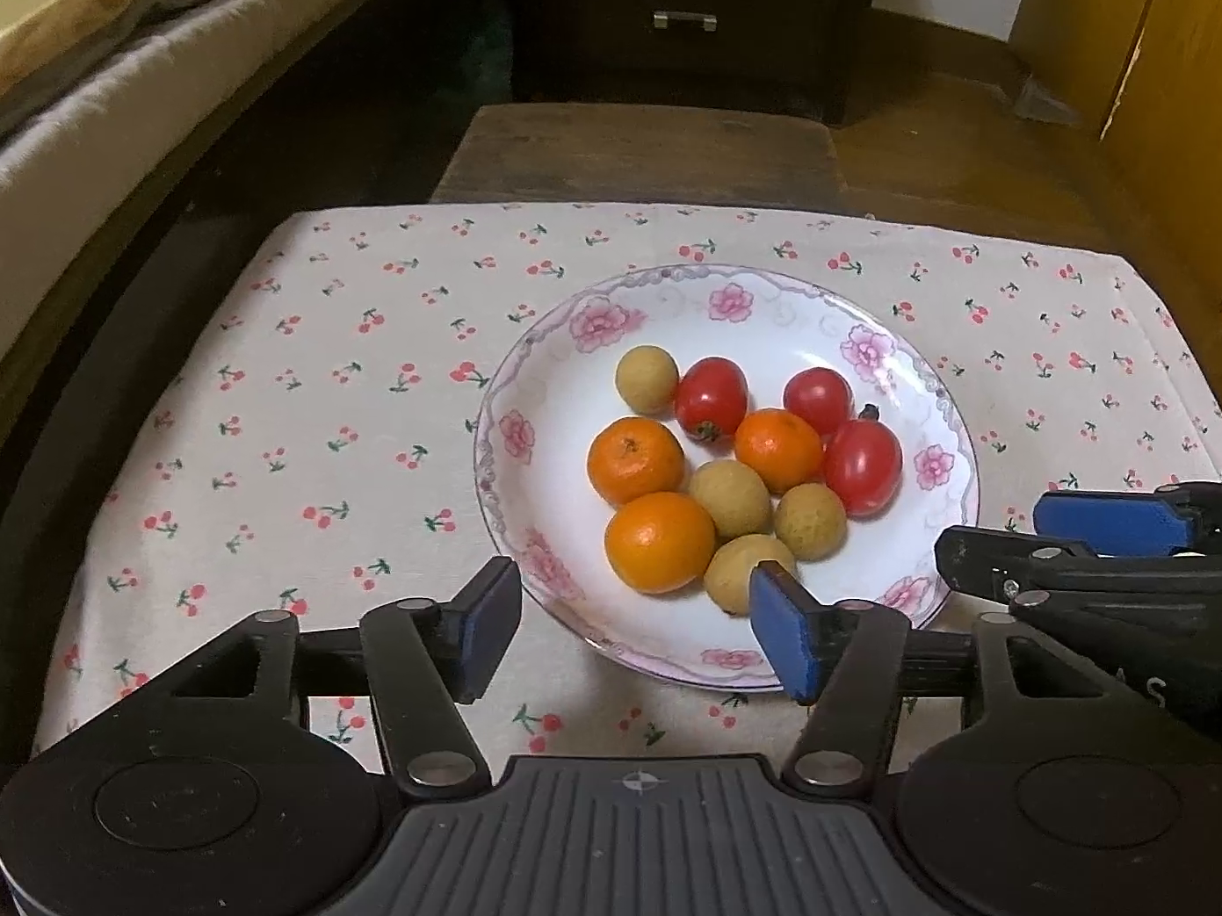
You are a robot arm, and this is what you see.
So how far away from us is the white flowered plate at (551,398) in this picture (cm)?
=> about 25.9 centimetres
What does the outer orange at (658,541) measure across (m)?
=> about 0.035 metres
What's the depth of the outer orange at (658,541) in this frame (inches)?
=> about 8.1 inches
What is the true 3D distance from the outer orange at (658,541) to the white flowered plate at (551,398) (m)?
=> about 0.082 metres
